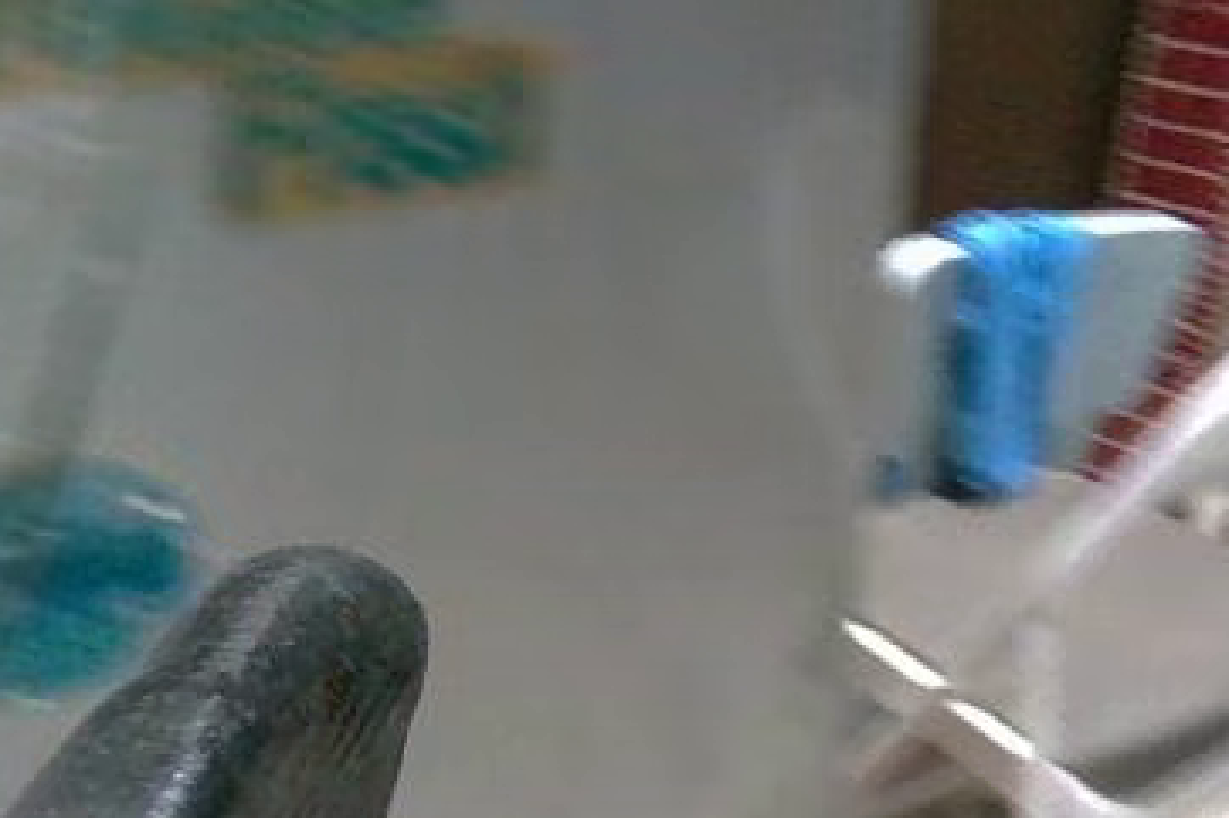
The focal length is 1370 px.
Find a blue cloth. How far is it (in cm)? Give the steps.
Position in the image: (1030, 266)
Edge pixels: (1016, 212), (1016, 493)
Size in the image = 493 − 212 = 281 px
Physical size ≈ 21.2 cm
Distance from the camera = focal length × physical size ÷ size in the image = 1370 × 21.2 ÷ 281 = 103.4 cm
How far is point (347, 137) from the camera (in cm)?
34.1
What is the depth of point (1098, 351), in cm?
105.2
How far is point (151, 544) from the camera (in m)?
0.336
